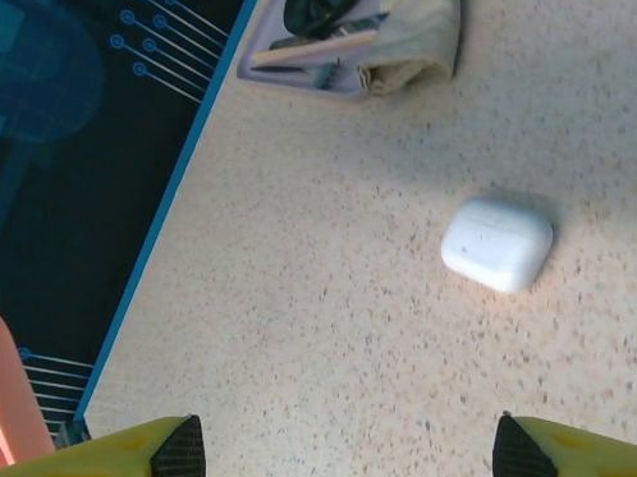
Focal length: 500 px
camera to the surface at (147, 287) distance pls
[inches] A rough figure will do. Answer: 26 in
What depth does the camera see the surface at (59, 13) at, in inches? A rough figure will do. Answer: 26 in
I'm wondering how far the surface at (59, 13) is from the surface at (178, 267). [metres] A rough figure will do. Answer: 0.37 m
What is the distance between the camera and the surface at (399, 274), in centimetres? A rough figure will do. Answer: 32 cm
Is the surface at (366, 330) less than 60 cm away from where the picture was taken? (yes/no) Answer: Yes
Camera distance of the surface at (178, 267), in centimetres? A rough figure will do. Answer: 60 cm
